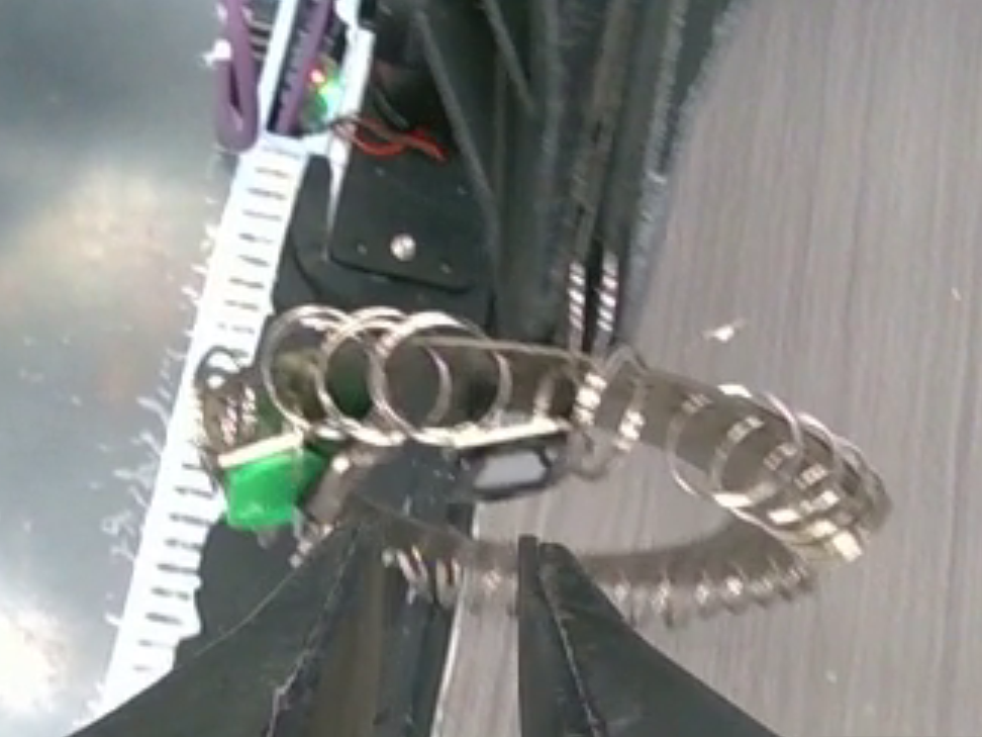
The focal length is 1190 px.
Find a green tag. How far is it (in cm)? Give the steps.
Pixel: (265, 489)
Edge pixels: (226, 492), (311, 486)
Size in the image = sqrt((311 - 226)^2 + (492 - 486)^2) = 85 px
Real size: about 1.6 cm
Depth = focal length * real size / size in the image = 1190 * 1.6 / 85 = 22.4 cm
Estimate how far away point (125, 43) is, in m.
0.557
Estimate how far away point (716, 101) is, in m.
0.599
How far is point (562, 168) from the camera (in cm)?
18.3
